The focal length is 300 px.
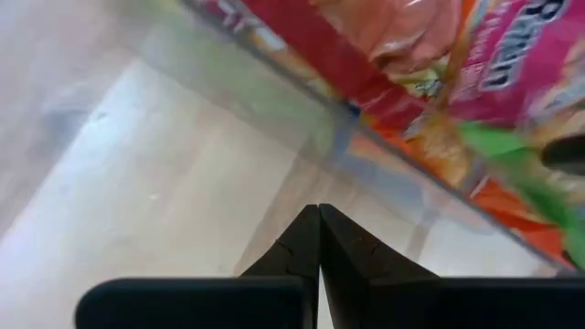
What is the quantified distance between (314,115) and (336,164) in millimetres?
30

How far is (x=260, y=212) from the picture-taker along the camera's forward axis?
0.15m

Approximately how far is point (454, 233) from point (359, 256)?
0.17m

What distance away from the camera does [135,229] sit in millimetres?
130

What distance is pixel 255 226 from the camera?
0.15 m

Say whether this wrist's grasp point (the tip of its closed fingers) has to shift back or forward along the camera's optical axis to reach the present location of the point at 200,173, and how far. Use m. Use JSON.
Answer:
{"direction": "forward", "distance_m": 0.031}

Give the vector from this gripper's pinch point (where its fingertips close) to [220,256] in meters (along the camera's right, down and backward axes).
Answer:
(-0.046, 0.024, -0.034)

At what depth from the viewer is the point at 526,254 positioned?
0.23 meters

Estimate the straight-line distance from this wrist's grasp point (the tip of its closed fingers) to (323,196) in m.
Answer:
0.05

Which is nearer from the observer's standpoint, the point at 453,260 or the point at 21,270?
the point at 21,270

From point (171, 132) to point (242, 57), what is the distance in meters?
0.05

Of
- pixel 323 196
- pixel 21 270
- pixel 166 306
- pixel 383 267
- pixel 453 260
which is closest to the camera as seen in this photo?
pixel 166 306

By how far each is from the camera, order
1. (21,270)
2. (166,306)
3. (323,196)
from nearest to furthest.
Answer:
(166,306) < (21,270) < (323,196)

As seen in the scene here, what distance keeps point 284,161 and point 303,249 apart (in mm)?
89

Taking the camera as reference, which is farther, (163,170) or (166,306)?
(163,170)

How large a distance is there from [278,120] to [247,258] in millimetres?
72

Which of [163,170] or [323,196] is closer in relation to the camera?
[163,170]

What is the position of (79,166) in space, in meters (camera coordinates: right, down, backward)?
(-0.090, 0.000, -0.123)

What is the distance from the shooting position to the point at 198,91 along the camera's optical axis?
14.0 cm

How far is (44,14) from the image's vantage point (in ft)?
0.39

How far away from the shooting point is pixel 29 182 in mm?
117

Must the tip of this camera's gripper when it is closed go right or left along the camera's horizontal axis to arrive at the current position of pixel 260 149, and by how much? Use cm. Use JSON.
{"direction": "left", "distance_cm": 2.7}

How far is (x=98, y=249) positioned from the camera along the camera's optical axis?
0.410ft

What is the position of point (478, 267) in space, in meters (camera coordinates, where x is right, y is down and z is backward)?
(0.131, 0.071, -0.208)

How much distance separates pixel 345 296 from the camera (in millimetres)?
72

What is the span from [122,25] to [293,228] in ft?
0.39

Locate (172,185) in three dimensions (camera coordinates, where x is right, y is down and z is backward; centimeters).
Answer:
(-5.6, 0.8, -13.6)
